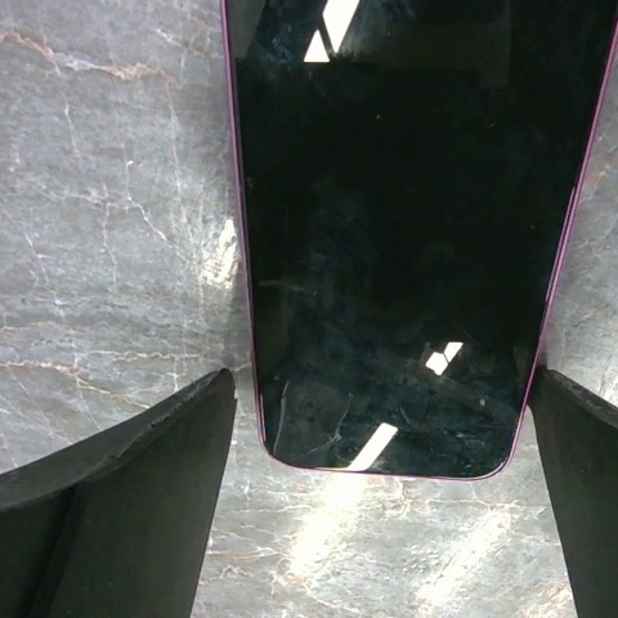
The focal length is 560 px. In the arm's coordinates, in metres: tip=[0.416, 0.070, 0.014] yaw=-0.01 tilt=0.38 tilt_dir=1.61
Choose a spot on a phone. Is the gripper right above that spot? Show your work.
Phone: pixel (415, 103)
Where the gripper would land: (384, 380)
Gap right in the image ≈ 0.006 m
Gap up in the image ≈ 0.071 m
Image right, in the arm's axes = (cos(yaw), sin(yaw)) = (cos(-0.01), sin(-0.01)) = (1.000, -0.010)
Image up, in the arm's axes = (-sin(yaw), cos(yaw)) = (0.010, 1.000)
Move = gap right × image right + gap up × image up = 0.006 × (1.000, -0.010) + 0.071 × (0.010, 1.000) = (0.007, 0.071) m
New position = tip + move = (0.416, 0.070) + (0.007, 0.071) = (0.423, 0.141) m
Length of the move = √(0.007² + 0.071²) = 0.071 m
Lined up (within 0.02 m)? 0.071 ≥ 0.02, so no
